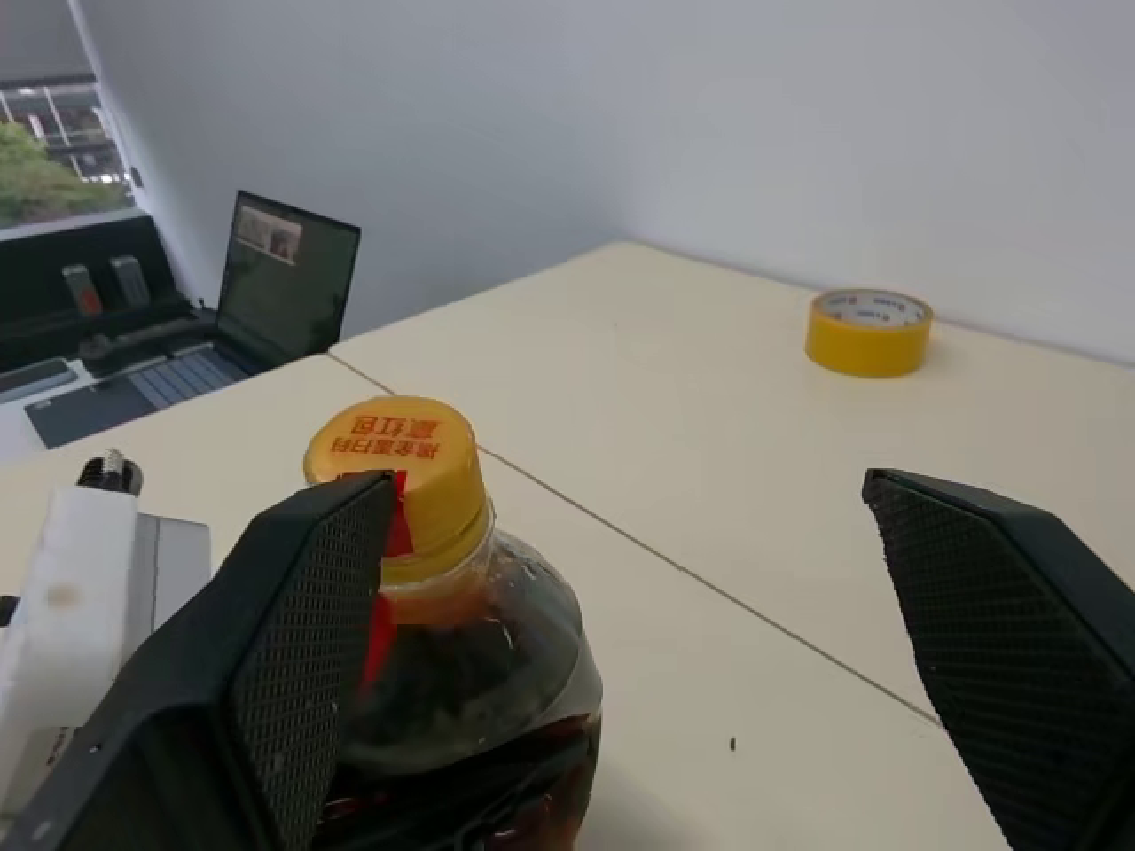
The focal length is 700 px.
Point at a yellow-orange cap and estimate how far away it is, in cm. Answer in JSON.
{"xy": [415, 435], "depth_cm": 12.6}
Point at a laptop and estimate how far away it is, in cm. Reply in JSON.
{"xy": [289, 265], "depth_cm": 82.8}
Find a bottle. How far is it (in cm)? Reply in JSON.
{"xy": [474, 722], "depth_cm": 13.4}
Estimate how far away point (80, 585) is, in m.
0.110
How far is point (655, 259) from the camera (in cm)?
75.9
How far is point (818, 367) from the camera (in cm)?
52.9
